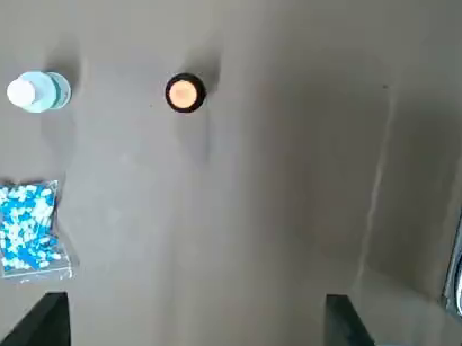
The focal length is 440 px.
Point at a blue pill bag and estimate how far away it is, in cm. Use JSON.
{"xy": [34, 254], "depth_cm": 57.8}
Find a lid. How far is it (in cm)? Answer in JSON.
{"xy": [21, 91], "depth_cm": 45.2}
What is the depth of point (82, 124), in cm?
55.8
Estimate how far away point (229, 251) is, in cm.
59.3
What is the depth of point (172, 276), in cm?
59.7
